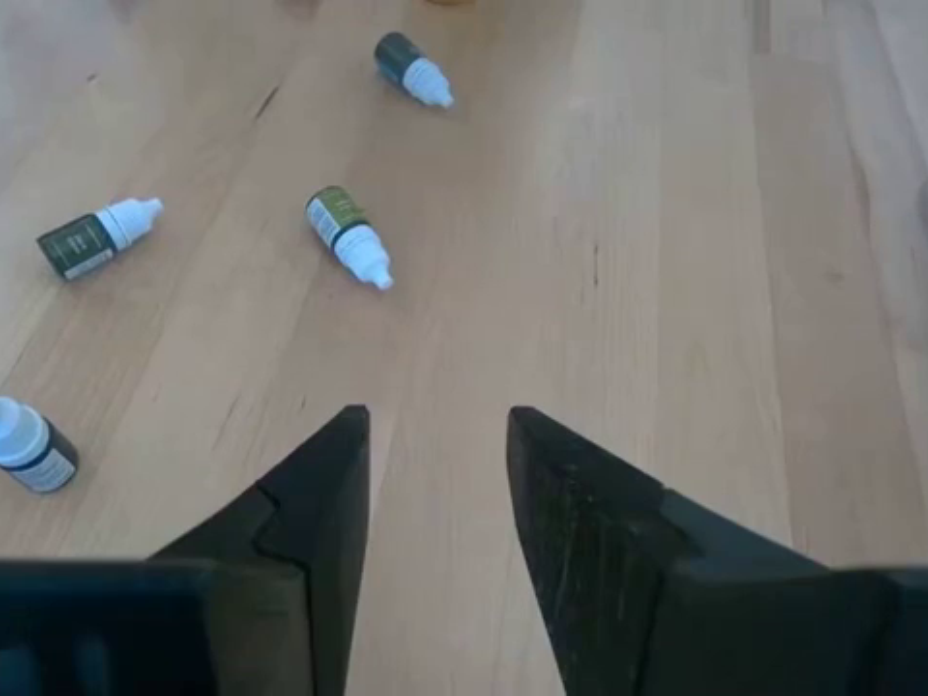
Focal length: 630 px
**Question:** If the white-capped bottle at (335, 215) is nudged a bit to the left in the camera view, does the horizontal gap between it and the white cap at (130, 215) shrink?
[a] yes [b] no
**Answer:** [a] yes

**Question:** Sweeping the gripper from the image's left edge toward its right edge, which object does it meet first, the white-capped bottle at (335, 215) or the white cap at (130, 215)?
[a] the white-capped bottle [b] the white cap
**Answer:** [b] the white cap

